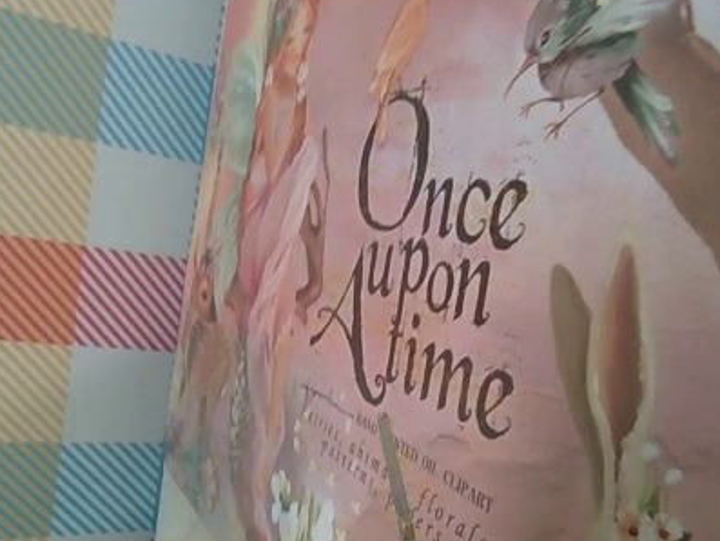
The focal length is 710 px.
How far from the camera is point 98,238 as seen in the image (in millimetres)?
637

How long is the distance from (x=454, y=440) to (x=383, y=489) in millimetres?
23

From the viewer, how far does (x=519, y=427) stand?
10.2cm

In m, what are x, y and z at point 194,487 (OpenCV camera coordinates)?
(-0.052, 0.068, 0.224)

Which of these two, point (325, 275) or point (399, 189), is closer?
point (399, 189)

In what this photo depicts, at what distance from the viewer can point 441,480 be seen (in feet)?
0.374

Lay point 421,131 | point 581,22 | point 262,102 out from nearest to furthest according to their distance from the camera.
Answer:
point 581,22, point 421,131, point 262,102

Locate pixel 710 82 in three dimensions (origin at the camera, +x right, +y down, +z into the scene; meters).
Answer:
(0.042, -0.022, 0.083)

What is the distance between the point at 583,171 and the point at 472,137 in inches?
1.05

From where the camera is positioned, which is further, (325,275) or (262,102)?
(262,102)

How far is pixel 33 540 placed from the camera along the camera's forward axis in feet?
2.067

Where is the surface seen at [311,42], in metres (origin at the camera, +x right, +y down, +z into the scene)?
(-0.012, -0.056, 0.184)

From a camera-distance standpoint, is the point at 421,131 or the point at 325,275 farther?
the point at 325,275

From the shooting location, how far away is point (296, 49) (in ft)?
0.626

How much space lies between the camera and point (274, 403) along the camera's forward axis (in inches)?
6.87

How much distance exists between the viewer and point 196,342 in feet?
0.774

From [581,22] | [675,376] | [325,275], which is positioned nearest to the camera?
[675,376]

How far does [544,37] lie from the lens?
4.32 inches

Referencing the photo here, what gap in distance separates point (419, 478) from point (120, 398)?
58.7 centimetres

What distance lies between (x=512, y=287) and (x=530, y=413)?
0.019 meters

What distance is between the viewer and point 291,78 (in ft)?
0.629
